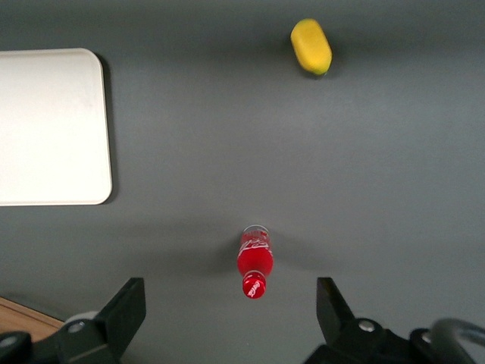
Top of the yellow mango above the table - 0.047 m
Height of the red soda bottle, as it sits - 0.175 m
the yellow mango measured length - 0.085 m
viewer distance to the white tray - 0.518 m
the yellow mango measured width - 0.050 m
